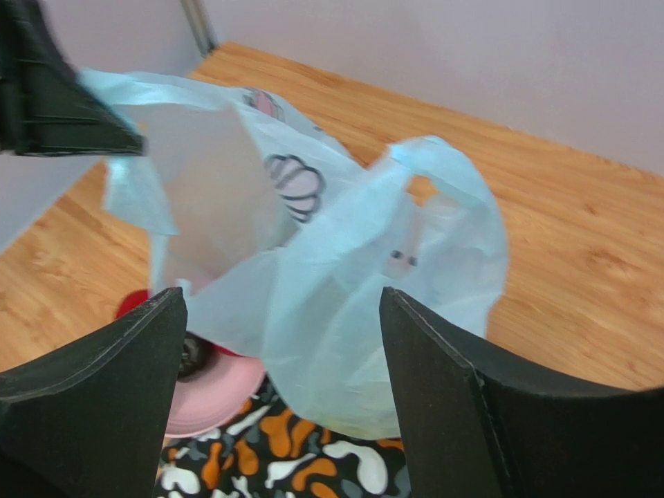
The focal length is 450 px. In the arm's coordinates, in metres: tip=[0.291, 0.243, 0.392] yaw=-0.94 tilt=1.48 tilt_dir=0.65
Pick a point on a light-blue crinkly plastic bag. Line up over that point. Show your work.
Light-blue crinkly plastic bag: at (334, 312)
Going straight down, the gripper lands at: (348, 459)
Offset right in the image ~ 0.007 m, after correcting for the viewing angle (in raw pixels, the point is left of the landing spot)
Offset up in the image ~ 0.071 m
Image right, in the arm's axes = (cos(yaw), sin(yaw)) = (cos(-0.94), sin(-0.94)) = (0.590, -0.808)
Image up, in the arm's axes = (-sin(yaw), cos(yaw)) = (0.808, 0.590)
Move = offset right * image right + offset up * image up = 0.007 * (0.590, -0.808) + 0.071 * (0.808, 0.590) = (0.061, 0.036) m
Target = tip + move = (0.291, 0.243) + (0.061, 0.036) = (0.352, 0.279) m
Distance to move = sqrt(0.061**2 + 0.036**2) = 0.071 m
Lined up already (within 0.02 m)? 0.071 >= 0.02, so no
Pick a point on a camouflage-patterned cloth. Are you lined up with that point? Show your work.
Camouflage-patterned cloth: at (261, 466)
Going straight down, the gripper lands at: (348, 459)
Offset right in the image ~ -0.088 m
Offset up in the image ~ -0.003 m
Image right, in the arm's axes = (cos(yaw), sin(yaw)) = (cos(-0.94), sin(-0.94)) = (0.590, -0.808)
Image up, in the arm's axes = (-sin(yaw), cos(yaw)) = (0.808, 0.590)
Move = offset right * image right + offset up * image up = -0.088 * (0.590, -0.808) + (-0.003) * (0.808, 0.590) = (-0.054, 0.069) m
Target = tip + move = (0.291, 0.243) + (-0.054, 0.069) = (0.237, 0.312) m
Distance to move = sqrt((-0.054)**2 + 0.069**2) = 0.088 m
Lined up (within 0.02 m)? 0.088 >= 0.02, so no
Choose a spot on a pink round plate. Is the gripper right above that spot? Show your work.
Pink round plate: at (210, 400)
Going straight down, the gripper lands at: (348, 459)
Offset right in the image ~ -0.153 m
Offset up in the image ~ 0.070 m
Image right, in the arm's axes = (cos(yaw), sin(yaw)) = (cos(-0.94), sin(-0.94)) = (0.590, -0.808)
Image up, in the arm's axes = (-sin(yaw), cos(yaw)) = (0.808, 0.590)
Move = offset right * image right + offset up * image up = -0.153 * (0.590, -0.808) + 0.070 * (0.808, 0.590) = (-0.034, 0.165) m
Target = tip + move = (0.291, 0.243) + (-0.034, 0.165) = (0.257, 0.408) m
Distance to move = sqrt((-0.034)**2 + 0.165**2) = 0.168 m
Lined up (within 0.02 m)? 0.168 >= 0.02, so no
